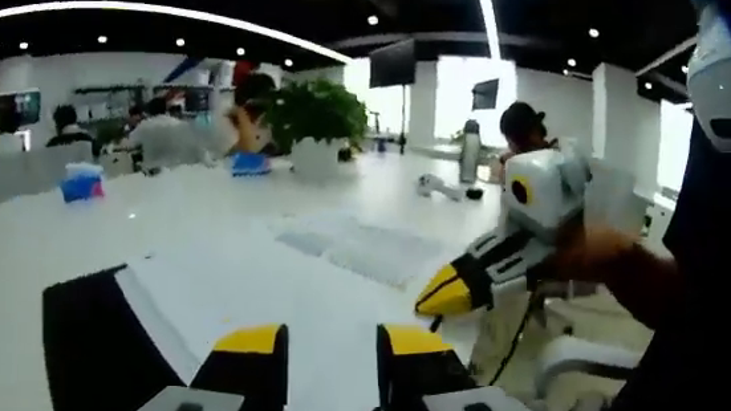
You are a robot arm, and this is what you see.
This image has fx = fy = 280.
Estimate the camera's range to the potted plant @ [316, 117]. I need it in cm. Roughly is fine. About 75 centimetres.
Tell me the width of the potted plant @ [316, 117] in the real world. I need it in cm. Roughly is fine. About 25 centimetres.
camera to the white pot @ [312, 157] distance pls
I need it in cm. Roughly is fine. About 84 centimetres.
